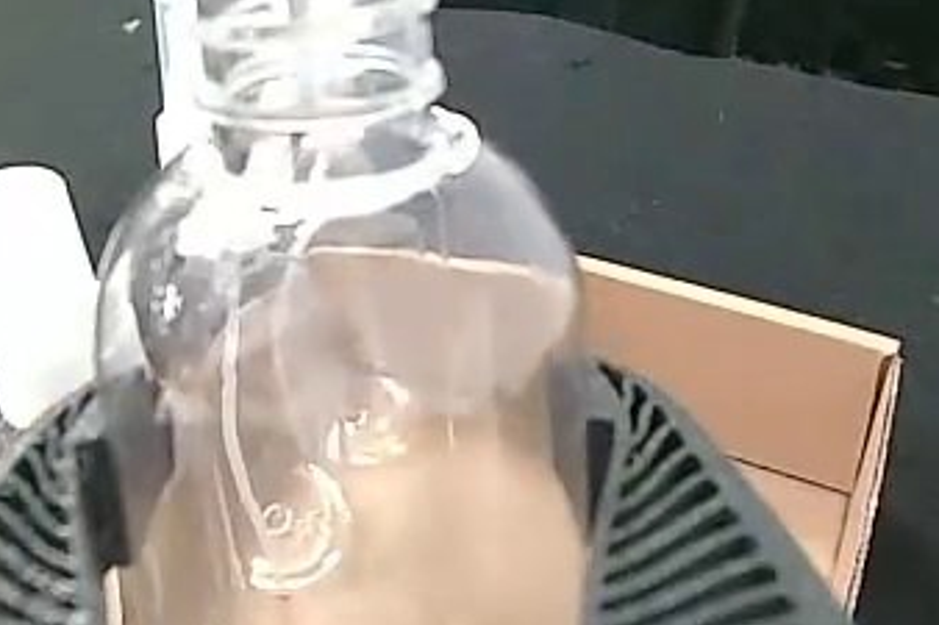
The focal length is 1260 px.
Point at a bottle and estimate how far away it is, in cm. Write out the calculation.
Position in the image: (340, 287)
Edges: (98, 388), (579, 388)
Apparent size = 579 − 98 = 481 px
Physical size ≈ 4.4 cm
Distance = focal length × physical size ÷ apparent size = 1260 × 4.4 ÷ 481 = 11.5 cm
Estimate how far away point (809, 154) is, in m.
0.410
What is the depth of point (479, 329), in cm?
11.1
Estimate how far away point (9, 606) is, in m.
0.094
